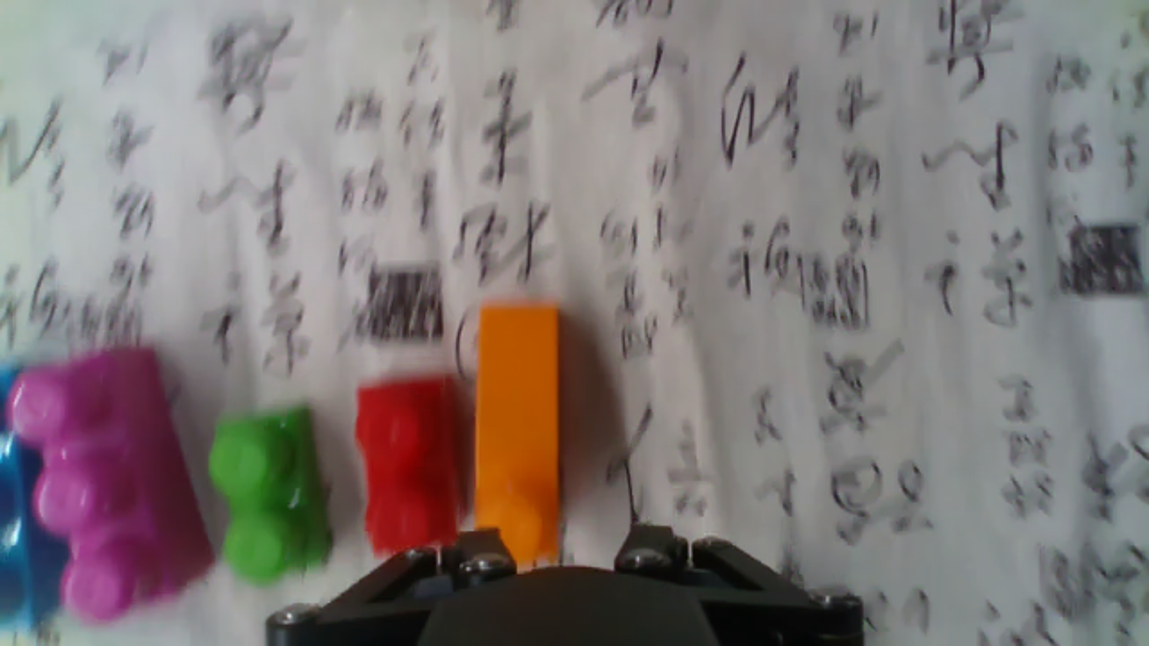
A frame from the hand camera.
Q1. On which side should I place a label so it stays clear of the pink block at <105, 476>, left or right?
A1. Right

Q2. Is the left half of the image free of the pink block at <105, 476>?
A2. No

